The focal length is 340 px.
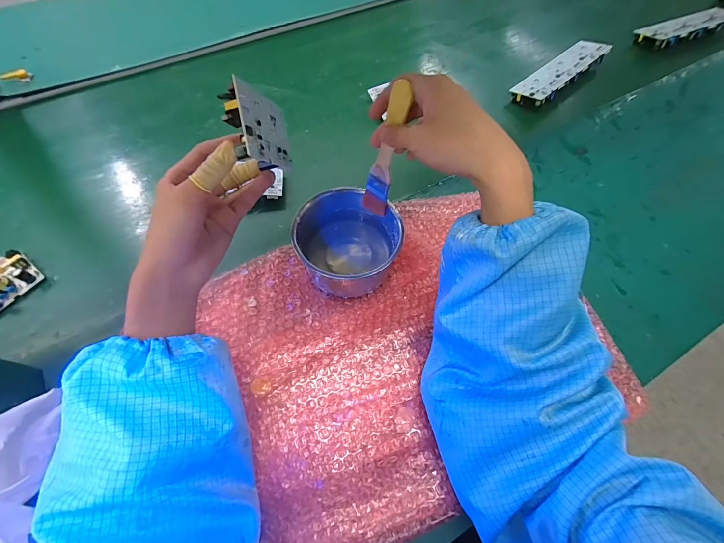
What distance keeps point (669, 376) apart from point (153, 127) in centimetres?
166.5

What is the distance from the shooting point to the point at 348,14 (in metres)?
0.740

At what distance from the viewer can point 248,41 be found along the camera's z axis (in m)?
0.670

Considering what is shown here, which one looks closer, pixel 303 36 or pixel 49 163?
pixel 49 163

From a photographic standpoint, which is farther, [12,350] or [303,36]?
[303,36]

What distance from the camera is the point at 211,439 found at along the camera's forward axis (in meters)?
0.259

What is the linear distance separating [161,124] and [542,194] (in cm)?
63.8

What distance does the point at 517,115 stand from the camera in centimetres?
60.0

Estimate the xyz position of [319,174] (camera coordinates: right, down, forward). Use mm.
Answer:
(-67, -155, 532)

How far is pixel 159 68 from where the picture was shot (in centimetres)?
62.2

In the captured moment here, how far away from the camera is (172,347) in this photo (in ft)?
0.865

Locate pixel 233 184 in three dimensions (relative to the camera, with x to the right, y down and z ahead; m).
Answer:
(-0.132, -0.089, 0.344)

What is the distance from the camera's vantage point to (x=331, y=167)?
1.771 feet

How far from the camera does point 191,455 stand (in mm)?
247

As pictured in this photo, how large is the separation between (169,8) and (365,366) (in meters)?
0.910

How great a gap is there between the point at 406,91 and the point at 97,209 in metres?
0.481

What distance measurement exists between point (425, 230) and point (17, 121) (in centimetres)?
69.3

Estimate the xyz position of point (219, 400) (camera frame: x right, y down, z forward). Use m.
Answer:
(-0.112, 0.102, 0.265)

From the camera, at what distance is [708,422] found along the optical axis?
3.657ft

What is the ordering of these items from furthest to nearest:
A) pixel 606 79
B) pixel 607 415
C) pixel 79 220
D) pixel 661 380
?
pixel 661 380
pixel 606 79
pixel 79 220
pixel 607 415

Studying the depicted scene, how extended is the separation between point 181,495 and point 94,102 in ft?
2.175

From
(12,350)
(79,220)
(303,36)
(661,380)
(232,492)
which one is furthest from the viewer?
(661,380)

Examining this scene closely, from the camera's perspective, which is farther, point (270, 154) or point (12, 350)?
point (12, 350)
